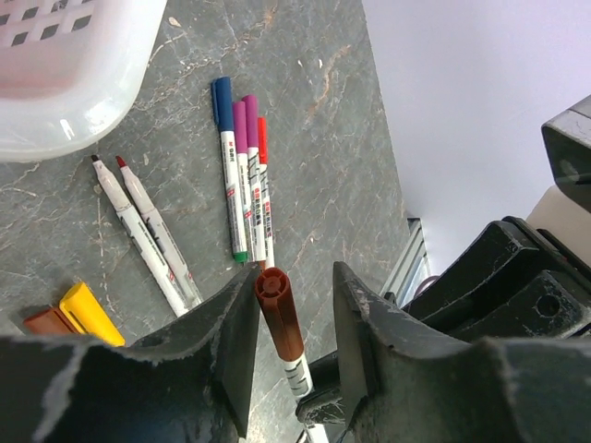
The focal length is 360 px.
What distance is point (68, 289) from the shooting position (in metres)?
0.180

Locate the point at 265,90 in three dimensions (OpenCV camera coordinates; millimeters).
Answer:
(-32, -118, 326)

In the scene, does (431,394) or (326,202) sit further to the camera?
(326,202)

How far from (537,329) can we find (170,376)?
0.131 meters

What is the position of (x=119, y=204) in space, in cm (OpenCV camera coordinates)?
(-10.0, -0.9, 19.8)

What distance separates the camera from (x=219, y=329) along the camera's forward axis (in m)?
0.080

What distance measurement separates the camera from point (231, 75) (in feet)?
0.950

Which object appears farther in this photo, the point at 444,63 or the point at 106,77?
the point at 444,63

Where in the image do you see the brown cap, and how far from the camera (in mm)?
[279,312], 120 mm

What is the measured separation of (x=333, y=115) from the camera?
0.434 meters

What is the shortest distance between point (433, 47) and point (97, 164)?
1.727ft

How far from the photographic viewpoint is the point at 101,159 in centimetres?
19.8

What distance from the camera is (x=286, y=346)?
0.133m

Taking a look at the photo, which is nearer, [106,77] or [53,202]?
[106,77]

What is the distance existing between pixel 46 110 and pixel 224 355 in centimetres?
7.1

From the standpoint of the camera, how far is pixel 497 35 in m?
0.502

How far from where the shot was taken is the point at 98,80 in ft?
0.313

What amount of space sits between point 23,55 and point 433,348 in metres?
0.139
